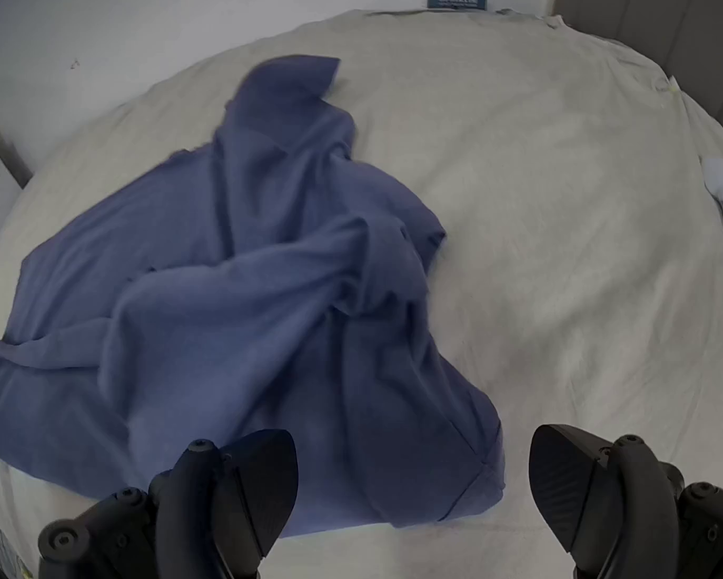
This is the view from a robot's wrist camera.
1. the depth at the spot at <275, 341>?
about 148 millimetres
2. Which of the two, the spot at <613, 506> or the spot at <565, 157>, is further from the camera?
the spot at <565, 157>
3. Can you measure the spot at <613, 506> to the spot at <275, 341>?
about 156 millimetres
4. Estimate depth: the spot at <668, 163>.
about 171 millimetres
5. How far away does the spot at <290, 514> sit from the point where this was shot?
about 110 millimetres
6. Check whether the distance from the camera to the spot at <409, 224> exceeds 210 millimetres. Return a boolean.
false
